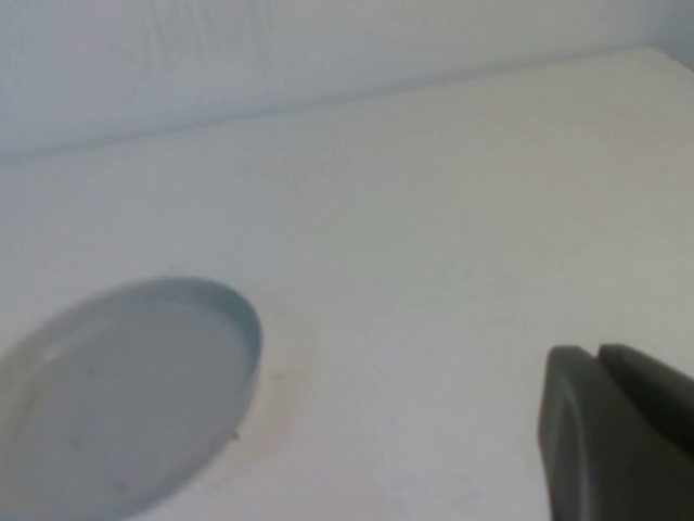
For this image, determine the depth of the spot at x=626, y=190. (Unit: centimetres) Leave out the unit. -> 51.0
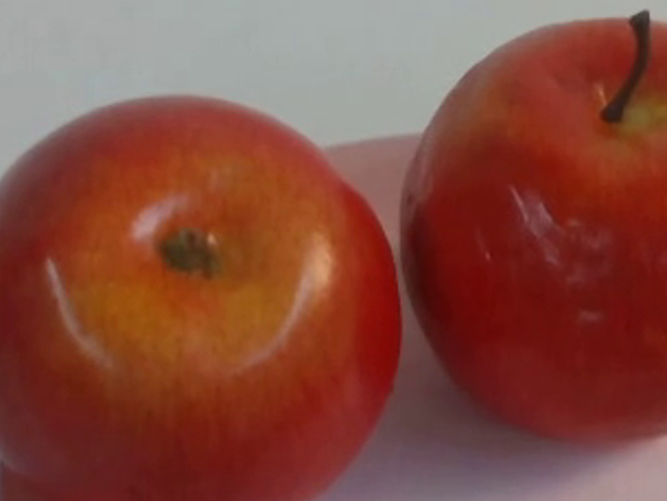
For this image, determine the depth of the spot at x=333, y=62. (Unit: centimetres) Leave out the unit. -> 29.4
